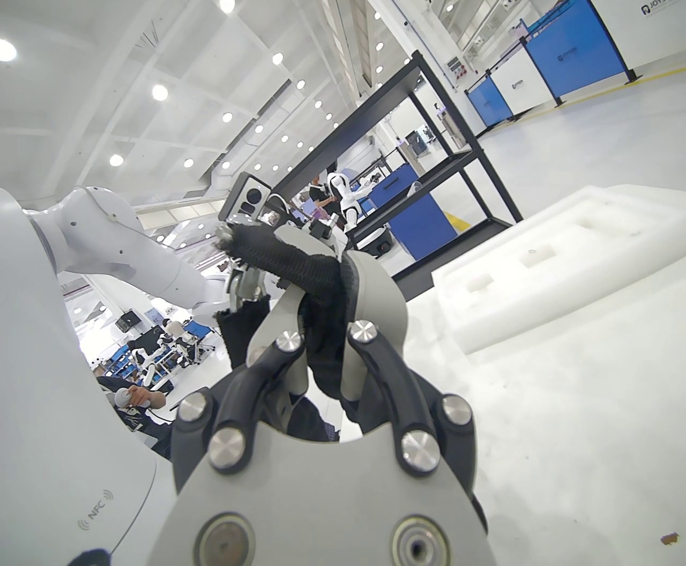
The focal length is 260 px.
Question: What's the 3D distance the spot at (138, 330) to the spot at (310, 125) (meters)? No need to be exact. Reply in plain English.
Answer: approx 5.9 meters

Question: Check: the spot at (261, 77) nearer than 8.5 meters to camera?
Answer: Yes.

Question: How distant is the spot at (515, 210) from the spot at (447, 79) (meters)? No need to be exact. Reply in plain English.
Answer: Just about 4.7 meters.

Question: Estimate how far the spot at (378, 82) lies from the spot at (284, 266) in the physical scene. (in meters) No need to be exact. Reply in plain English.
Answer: About 7.2 meters, straight-line.

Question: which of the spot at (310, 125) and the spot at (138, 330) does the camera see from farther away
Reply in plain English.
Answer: The spot at (310, 125) lies farther out.

